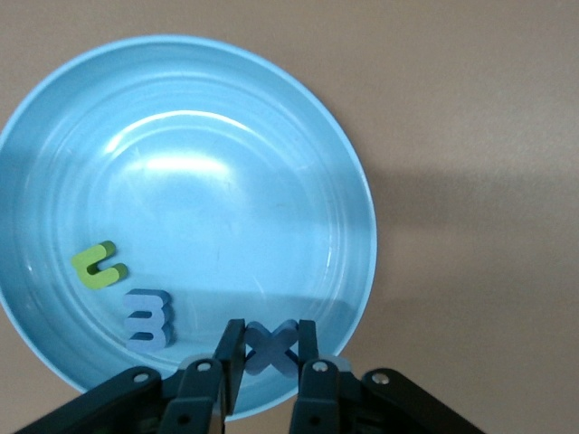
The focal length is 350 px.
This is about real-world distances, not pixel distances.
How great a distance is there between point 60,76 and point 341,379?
0.18 metres

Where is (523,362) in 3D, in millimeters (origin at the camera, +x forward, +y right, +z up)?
(205, 136, -83)

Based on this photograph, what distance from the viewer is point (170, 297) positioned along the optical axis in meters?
0.20

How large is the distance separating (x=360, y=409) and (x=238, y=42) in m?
0.18

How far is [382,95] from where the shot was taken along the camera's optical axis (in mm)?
184

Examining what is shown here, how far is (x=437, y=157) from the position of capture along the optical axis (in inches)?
7.41

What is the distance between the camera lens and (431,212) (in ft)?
0.63

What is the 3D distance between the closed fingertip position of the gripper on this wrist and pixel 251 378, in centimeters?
4.4

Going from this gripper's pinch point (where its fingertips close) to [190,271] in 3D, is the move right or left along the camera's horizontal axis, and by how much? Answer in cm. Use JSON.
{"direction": "left", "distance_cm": 4.7}

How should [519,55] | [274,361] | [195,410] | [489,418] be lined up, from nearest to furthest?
[195,410], [274,361], [519,55], [489,418]

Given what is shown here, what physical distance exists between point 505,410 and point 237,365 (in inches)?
6.94

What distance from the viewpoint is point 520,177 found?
0.19 meters

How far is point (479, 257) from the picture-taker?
0.643 ft

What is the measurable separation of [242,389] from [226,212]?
100 millimetres

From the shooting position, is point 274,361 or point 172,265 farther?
point 172,265

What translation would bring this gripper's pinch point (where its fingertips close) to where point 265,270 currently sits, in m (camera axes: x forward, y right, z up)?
(0.032, -0.005, 0.034)

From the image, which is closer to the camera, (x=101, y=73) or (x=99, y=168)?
(x=101, y=73)

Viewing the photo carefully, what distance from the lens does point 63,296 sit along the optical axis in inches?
7.81

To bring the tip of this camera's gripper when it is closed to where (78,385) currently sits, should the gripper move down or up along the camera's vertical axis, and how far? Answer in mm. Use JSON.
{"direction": "down", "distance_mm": 26}

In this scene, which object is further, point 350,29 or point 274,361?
point 350,29

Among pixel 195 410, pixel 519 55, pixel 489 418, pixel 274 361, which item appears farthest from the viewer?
pixel 489 418

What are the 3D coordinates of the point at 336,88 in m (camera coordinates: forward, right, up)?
(0.185, 0.023, 0.070)

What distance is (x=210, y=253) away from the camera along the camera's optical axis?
0.20 m

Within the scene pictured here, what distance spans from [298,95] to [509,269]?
152 mm

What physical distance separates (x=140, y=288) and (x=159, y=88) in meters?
0.11

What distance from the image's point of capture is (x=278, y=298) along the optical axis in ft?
0.65

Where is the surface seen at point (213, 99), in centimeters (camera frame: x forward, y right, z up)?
(18.0, -4.1, 6.2)
